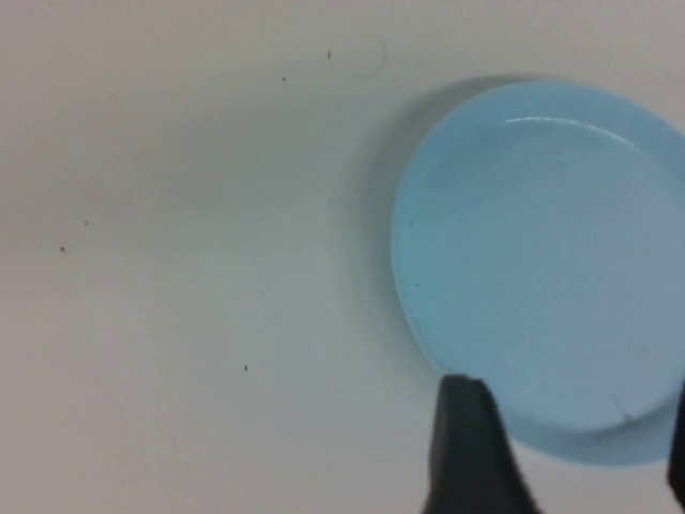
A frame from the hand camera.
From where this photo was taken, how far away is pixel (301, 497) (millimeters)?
I'd estimate 257 mm.
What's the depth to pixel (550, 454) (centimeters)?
About 28.0 cm.
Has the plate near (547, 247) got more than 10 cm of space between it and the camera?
Yes.
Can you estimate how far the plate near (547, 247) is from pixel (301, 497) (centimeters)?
The distance is about 16.3 cm.
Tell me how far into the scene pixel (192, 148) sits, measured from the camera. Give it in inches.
Approximately 12.1 in.
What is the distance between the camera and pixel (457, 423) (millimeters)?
It's 94 mm away.
